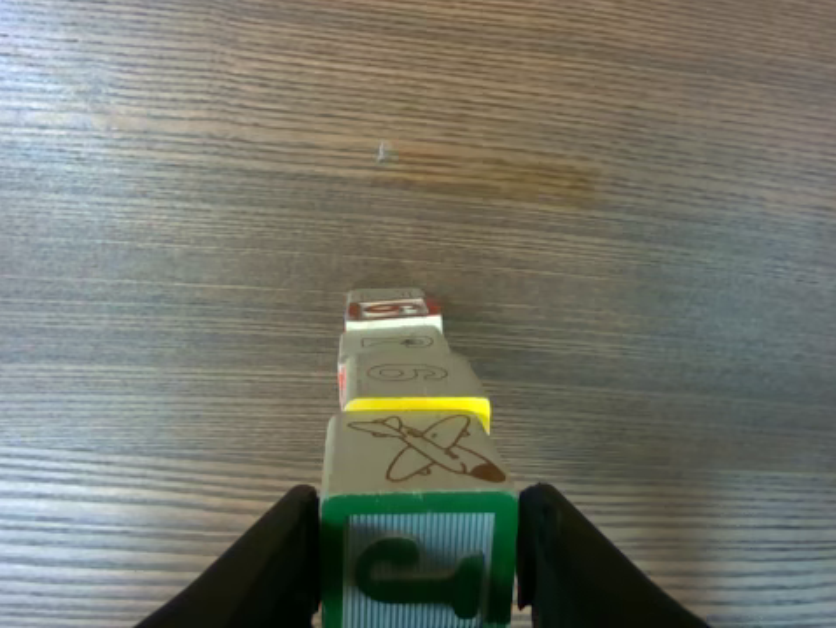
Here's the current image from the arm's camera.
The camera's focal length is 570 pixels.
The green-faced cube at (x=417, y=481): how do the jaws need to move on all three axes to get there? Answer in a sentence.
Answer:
My fingers reach the green-faced cube at (x=417, y=481) once I move 0.1 centimeters left, 1.0 centimeters up and 0.2 centimeters back.
